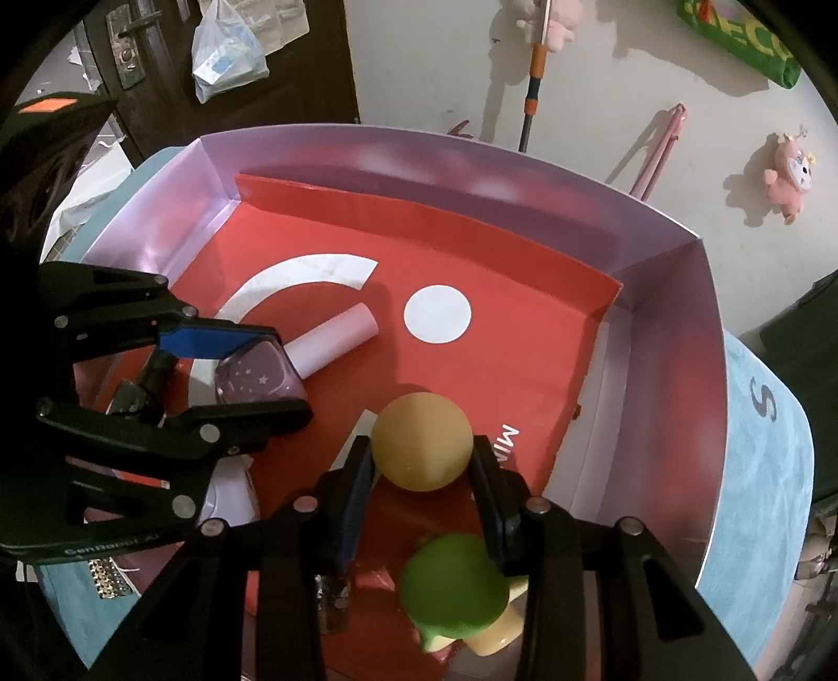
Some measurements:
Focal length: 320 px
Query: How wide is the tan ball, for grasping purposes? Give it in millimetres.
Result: roughly 38 millimetres
